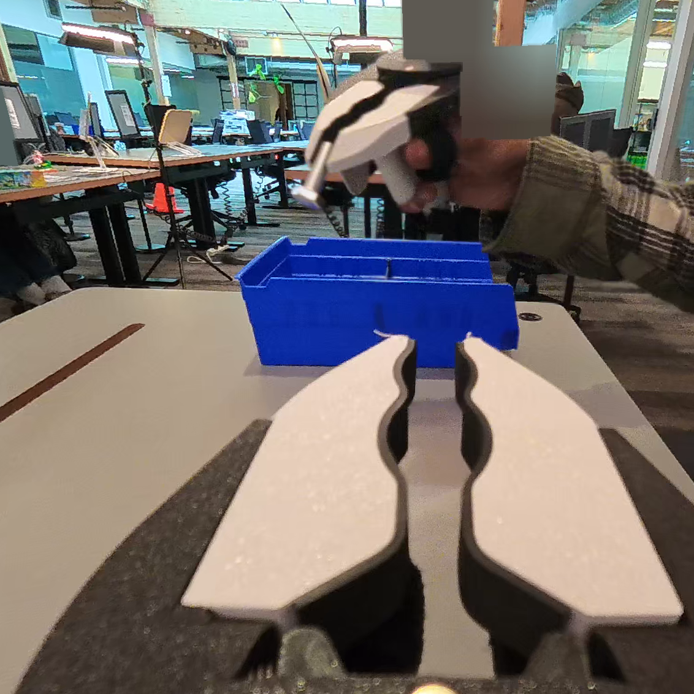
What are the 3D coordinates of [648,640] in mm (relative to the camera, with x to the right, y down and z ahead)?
(37, 36, 52)

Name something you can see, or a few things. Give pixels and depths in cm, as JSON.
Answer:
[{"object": "dark strip", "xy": [17, 403], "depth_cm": 52.2}, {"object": "blue bin", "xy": [380, 301], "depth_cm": 51.4}, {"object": "bolt", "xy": [307, 194], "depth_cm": 30.4}, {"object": "grey table", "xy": [106, 428], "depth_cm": 46.6}]

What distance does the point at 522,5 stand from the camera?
3400 mm

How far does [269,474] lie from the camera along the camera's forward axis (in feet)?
0.278

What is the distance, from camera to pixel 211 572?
70 millimetres

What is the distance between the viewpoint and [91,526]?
0.353 m

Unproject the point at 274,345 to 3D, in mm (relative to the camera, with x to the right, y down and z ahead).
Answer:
(-69, 3, 558)

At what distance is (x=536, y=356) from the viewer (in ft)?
1.857

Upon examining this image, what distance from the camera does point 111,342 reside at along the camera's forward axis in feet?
2.139

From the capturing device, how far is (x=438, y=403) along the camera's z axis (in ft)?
1.549

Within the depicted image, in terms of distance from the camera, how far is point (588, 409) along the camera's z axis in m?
0.446

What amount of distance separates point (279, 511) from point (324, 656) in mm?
25
